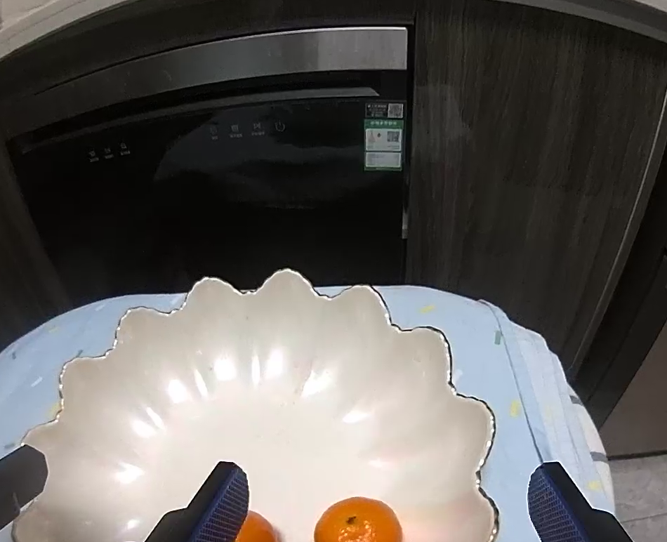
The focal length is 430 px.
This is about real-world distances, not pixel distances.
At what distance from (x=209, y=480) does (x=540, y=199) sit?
52.6 centimetres

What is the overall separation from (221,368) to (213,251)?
0.33m

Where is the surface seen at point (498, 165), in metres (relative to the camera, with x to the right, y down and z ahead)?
(0.194, -0.134, 0.489)

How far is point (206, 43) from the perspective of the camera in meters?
0.43

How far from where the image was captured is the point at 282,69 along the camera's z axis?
445 millimetres

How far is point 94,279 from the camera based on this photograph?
0.66 metres

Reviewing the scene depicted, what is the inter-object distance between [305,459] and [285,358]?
0.08m

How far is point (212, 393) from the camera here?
303 millimetres

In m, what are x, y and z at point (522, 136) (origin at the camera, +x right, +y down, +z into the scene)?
(0.215, -0.167, 0.461)

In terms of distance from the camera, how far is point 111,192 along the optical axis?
0.56 m

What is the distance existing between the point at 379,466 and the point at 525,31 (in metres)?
0.45

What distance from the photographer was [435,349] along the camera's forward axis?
9.82 inches

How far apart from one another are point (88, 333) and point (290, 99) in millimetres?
330

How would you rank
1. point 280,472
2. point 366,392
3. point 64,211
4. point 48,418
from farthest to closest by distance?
point 64,211, point 48,418, point 366,392, point 280,472

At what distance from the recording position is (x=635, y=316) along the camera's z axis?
0.52m

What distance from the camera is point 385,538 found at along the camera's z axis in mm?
183

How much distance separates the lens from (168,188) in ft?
1.81

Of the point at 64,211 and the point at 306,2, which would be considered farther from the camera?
the point at 64,211

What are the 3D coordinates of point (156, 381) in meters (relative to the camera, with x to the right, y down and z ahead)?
(-0.134, 0.076, 0.294)

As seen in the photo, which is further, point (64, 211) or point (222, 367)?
point (64, 211)

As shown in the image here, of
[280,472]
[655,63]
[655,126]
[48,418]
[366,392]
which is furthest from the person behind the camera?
[655,126]

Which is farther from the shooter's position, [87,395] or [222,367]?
[222,367]

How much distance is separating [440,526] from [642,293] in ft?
1.66
